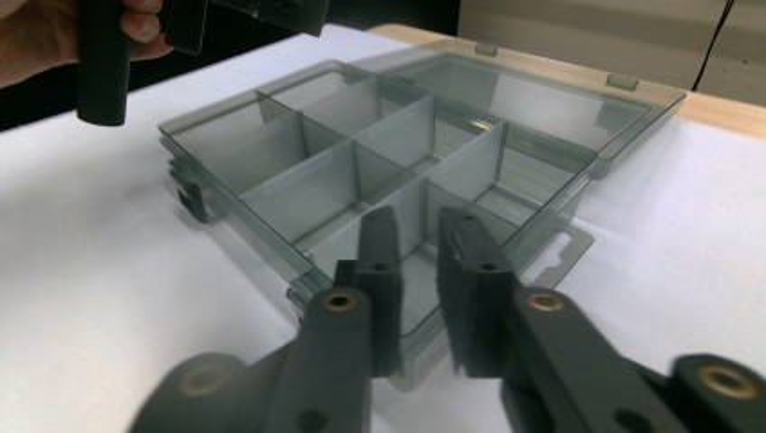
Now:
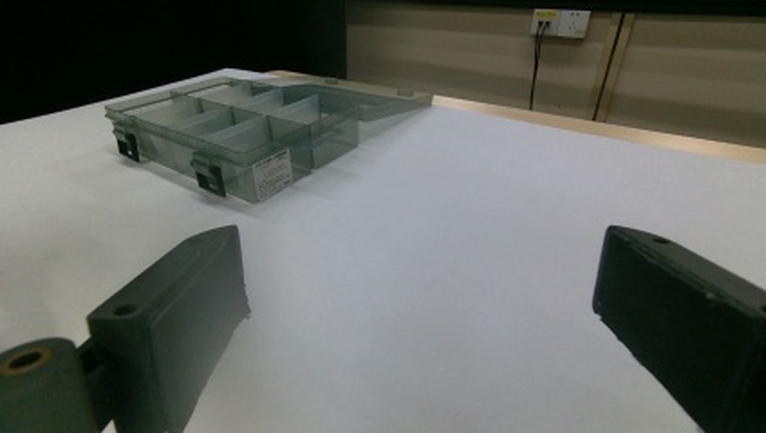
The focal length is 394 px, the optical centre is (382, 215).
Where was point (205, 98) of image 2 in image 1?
[309, 113]
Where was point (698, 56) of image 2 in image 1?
out of view
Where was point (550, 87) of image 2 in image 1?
[742, 35]
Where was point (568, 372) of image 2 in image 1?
out of view
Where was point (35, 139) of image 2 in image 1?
[85, 151]
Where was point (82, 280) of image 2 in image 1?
out of view
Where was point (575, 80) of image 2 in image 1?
out of view
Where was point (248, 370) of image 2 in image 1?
out of view
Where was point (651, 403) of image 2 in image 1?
out of view
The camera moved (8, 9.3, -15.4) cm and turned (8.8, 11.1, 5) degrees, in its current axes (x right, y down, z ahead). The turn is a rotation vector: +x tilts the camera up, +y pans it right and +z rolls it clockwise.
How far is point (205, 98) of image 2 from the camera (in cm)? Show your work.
In image 1: (309, 113)
Lens distortion: small
Without the rotation = (309, 113) rotated by (-8.8, -11.1, -5) degrees = (223, 182)
Parallax in y = 182 - 98 = 84 px
Pixels from centre = 182 - 215 = -33 px
Depth = (focal length · move down - pixels from centre · move ahead) / parallax = (394 · 9.3 - (-33) · (-15.4)) / 84 = (3664.2 - 508.2) / 84 = 3156 / 84 = 37.6 cm
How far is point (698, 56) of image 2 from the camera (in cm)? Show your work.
In image 1: out of view, so can't triangulate
Estimated depth ≈ 114.4 cm
